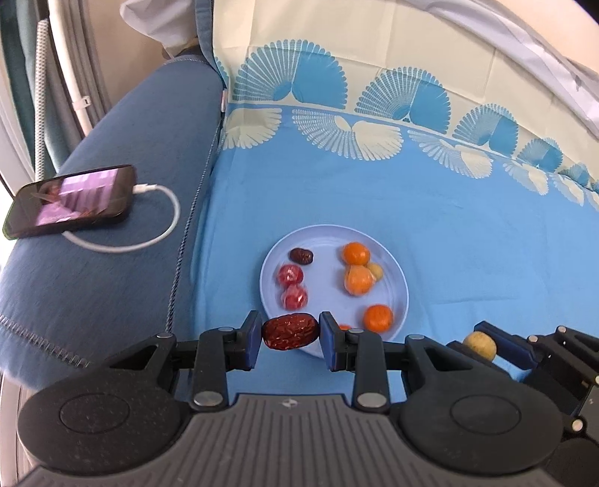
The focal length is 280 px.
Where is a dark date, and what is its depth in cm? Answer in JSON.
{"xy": [300, 256], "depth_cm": 38.4}
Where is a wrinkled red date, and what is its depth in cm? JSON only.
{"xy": [288, 332], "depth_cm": 13.1}
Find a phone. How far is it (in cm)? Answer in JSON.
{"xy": [98, 196], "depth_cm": 21.8}
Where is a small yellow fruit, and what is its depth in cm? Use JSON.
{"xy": [479, 342], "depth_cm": 14.7}
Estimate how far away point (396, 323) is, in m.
0.332
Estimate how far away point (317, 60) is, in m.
0.523
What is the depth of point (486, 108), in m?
0.571
